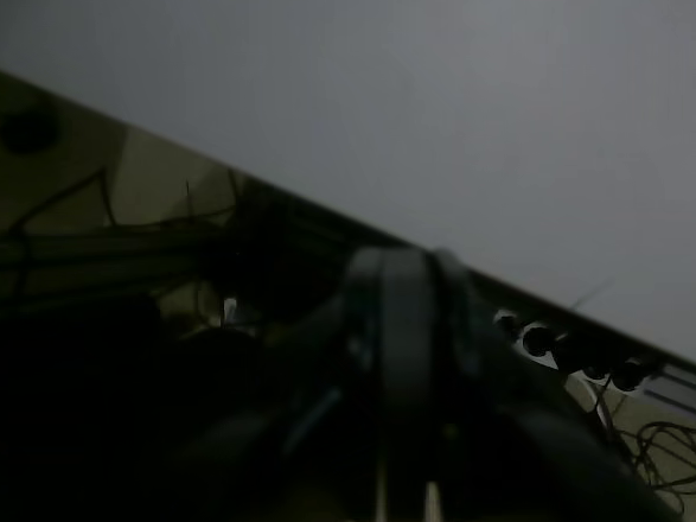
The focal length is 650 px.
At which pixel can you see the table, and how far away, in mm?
[579, 71], 184 mm

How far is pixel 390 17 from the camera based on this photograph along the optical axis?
0.654 ft

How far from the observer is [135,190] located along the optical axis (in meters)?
1.054

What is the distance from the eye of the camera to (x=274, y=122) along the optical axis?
0.688 ft

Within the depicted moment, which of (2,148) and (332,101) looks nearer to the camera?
(332,101)

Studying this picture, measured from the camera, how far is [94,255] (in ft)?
1.945

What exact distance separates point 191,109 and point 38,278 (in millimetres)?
377

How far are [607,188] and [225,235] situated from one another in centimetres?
73.0

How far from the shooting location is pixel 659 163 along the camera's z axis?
17.7 centimetres

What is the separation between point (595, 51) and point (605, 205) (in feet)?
0.141

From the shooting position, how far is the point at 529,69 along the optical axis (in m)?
0.188

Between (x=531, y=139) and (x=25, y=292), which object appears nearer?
(x=531, y=139)

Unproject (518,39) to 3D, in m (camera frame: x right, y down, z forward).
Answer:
(0.050, -0.063, 0.189)

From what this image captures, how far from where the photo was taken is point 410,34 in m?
0.198

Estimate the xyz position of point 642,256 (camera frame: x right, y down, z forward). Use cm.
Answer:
(8.4, -0.1, 17.8)

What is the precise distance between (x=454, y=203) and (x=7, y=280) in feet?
1.376

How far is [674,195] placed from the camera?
0.176 metres

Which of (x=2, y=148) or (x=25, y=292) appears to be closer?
(x=25, y=292)
